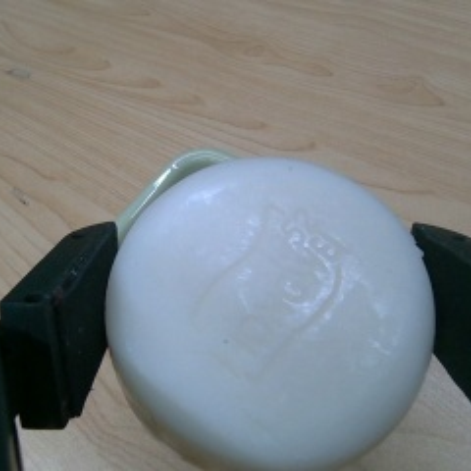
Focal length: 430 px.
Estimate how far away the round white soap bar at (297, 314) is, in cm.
8.0
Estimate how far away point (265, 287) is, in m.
0.08
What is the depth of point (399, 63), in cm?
26.2
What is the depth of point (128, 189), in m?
0.24
